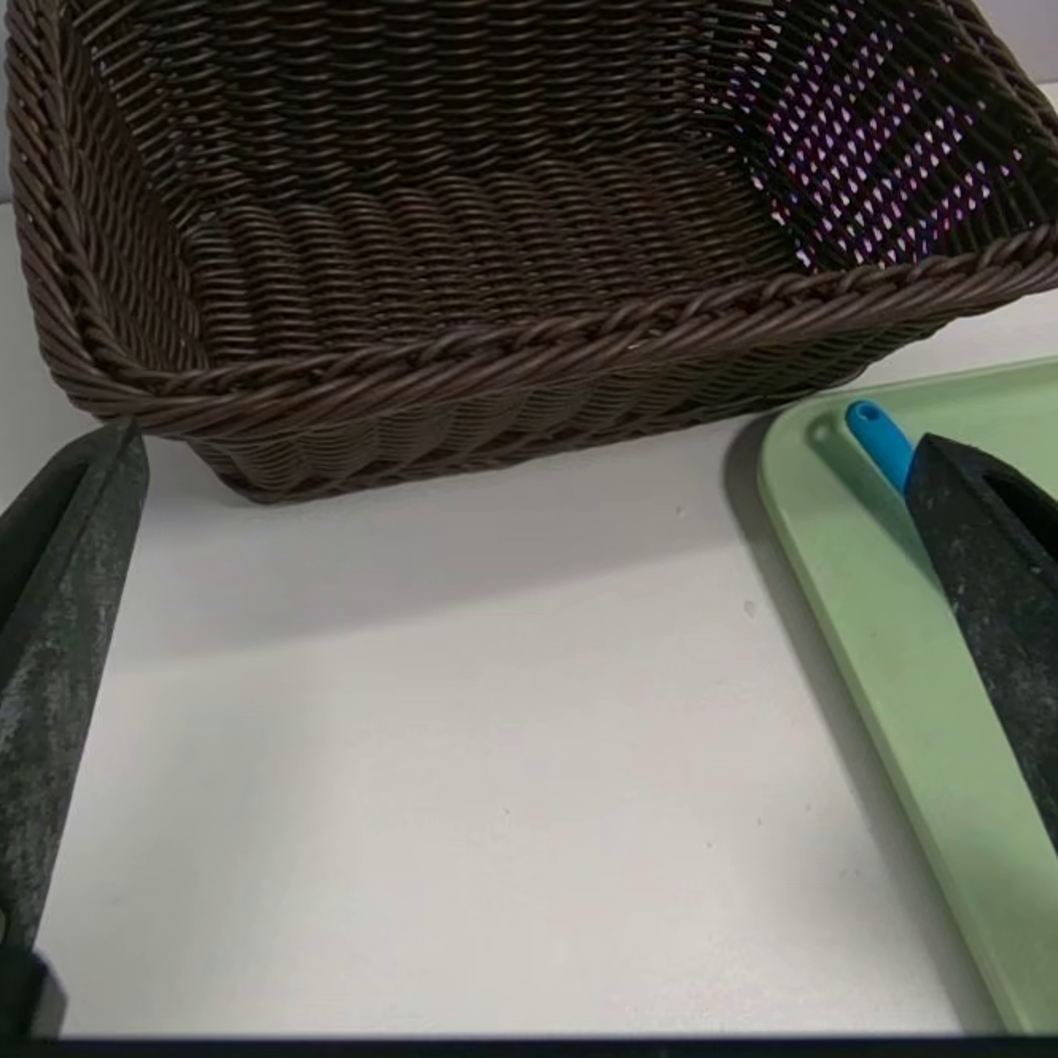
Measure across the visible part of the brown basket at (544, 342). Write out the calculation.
Actual span ≈ 30.0 cm
Edges: (20, 249), (1028, 77)
Span in pixels = √((1028 − 20)² + (249 − 77)²) = 1023 px
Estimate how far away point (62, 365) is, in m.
0.24
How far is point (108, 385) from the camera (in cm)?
24.0
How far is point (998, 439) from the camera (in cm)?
36.0
